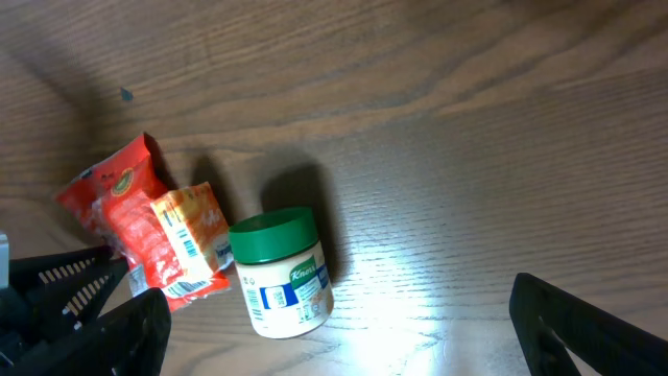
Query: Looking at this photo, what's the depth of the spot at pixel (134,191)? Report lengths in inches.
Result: Roughly 11.8 inches
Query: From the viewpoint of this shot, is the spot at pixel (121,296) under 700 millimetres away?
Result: Yes
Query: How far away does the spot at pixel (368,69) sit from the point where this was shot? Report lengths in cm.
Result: Roughly 25.0 centimetres
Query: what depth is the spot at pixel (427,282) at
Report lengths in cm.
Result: Roughly 26.9 centimetres
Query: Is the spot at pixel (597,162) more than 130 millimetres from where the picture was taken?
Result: Yes
